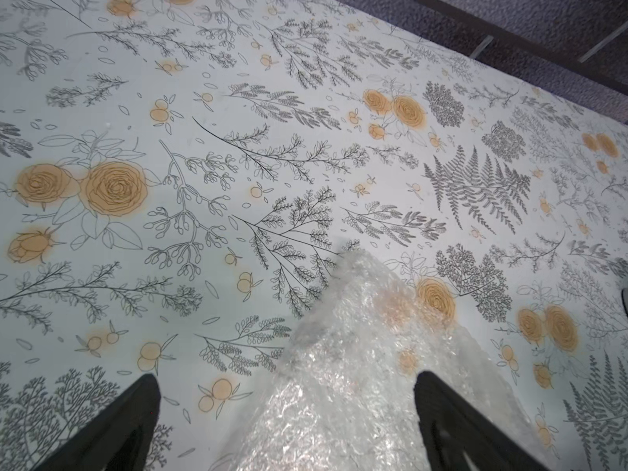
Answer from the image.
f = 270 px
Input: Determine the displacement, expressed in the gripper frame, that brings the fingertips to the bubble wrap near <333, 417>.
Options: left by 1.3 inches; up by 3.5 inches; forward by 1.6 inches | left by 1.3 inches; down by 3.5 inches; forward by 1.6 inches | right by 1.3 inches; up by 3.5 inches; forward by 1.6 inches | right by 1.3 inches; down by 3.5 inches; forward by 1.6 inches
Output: right by 1.3 inches; down by 3.5 inches; forward by 1.6 inches
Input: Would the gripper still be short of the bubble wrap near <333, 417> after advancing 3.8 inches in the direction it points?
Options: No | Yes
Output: No
